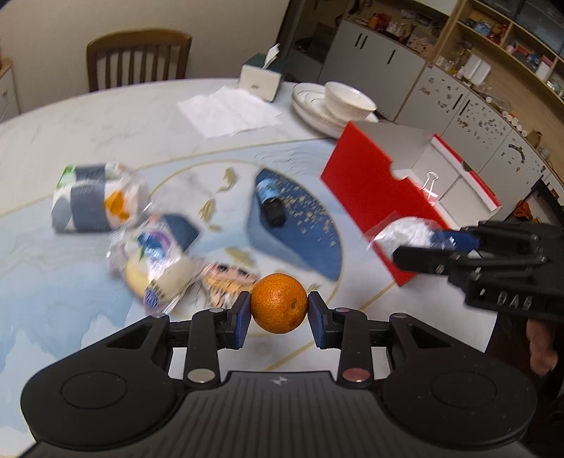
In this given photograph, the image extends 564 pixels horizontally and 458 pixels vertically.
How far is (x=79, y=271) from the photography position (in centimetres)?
20.8

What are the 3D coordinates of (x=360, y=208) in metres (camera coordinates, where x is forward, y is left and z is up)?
(0.348, -0.111, 0.035)

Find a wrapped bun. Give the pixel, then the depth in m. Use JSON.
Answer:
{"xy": [155, 264], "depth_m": 0.195}

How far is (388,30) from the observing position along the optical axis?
1.771 metres

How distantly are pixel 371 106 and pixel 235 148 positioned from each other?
12.14 inches

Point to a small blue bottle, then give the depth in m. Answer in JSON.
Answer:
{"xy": [270, 201], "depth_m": 0.313}

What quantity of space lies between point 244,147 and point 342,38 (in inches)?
96.12

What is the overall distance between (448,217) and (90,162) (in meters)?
0.646

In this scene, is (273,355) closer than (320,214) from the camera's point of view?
Yes

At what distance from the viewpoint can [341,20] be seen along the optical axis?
1882 mm

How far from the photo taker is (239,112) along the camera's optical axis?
460 mm

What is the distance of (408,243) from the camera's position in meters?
0.168

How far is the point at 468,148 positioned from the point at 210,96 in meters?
1.828

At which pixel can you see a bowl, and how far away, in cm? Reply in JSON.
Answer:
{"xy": [338, 106], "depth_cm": 45.3}

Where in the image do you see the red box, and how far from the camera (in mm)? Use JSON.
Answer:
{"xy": [370, 197], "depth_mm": 328}

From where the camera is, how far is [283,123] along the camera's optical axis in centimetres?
48.5

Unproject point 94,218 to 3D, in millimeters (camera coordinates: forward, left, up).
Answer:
(225, 192, 17)

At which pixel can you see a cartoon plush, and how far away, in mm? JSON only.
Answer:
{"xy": [226, 282], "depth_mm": 221}

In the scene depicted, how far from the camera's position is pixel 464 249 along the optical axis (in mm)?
167

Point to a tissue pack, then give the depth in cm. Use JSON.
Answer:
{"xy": [92, 201], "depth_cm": 21.9}

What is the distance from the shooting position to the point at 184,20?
31.58 inches

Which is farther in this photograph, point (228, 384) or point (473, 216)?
point (473, 216)

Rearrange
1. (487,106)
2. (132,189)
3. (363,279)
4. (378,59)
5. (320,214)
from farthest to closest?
(378,59), (487,106), (320,214), (363,279), (132,189)
